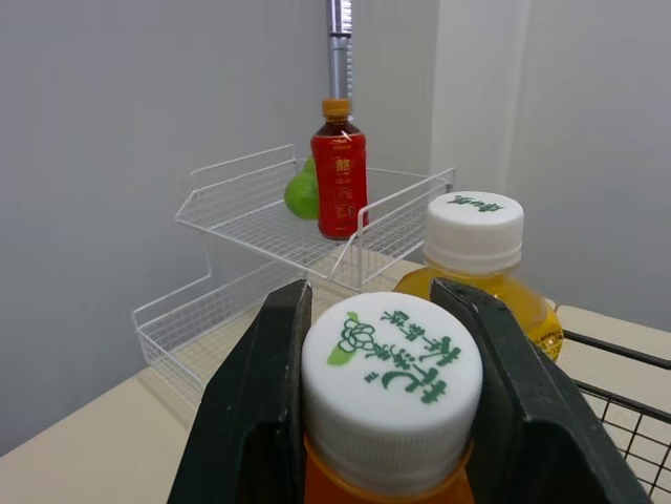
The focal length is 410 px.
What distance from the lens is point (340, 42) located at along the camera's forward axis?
83.7 cm

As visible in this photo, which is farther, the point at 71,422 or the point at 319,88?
the point at 319,88

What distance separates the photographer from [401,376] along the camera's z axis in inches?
2.60

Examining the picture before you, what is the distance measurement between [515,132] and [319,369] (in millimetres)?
1046

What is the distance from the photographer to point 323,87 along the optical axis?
2.779 feet

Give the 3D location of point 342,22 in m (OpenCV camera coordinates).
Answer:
(0.011, -0.460, 0.817)

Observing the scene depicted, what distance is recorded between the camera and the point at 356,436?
6.2 centimetres

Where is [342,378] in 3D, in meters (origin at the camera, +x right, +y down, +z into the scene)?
(0.001, 0.020, 0.066)

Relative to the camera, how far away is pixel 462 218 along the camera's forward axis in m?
0.107

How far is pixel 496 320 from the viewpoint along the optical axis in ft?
0.248

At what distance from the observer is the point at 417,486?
0.217ft

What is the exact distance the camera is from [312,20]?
778 mm

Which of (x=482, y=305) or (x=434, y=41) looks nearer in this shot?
(x=482, y=305)

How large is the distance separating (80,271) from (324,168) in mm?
387

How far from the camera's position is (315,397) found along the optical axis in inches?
2.60

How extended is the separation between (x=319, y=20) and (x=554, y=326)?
823 millimetres

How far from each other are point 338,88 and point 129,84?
1.444 feet

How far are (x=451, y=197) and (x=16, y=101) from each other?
0.553m

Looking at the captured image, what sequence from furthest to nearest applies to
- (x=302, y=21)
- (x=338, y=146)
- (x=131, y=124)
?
(x=302, y=21) → (x=131, y=124) → (x=338, y=146)

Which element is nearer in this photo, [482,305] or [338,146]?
[482,305]

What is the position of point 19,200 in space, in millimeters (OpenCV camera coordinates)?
(-384, -64, 491)

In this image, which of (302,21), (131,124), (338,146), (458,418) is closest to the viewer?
(458,418)

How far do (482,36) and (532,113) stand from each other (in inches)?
9.93
